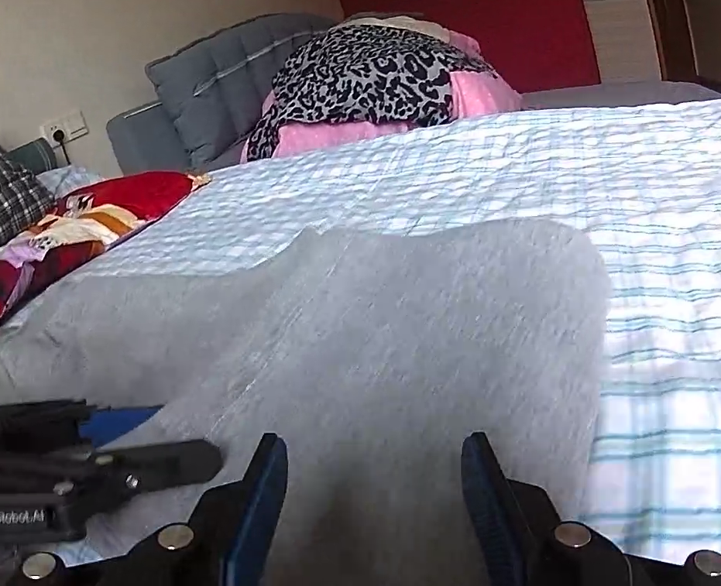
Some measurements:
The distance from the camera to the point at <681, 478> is 12.4 cm.
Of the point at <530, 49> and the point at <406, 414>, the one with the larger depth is the point at <530, 49>.
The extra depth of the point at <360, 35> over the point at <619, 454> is 129.1 cm.
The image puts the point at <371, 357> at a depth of 20.8 cm.
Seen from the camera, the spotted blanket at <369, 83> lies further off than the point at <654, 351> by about 95.7 cm.
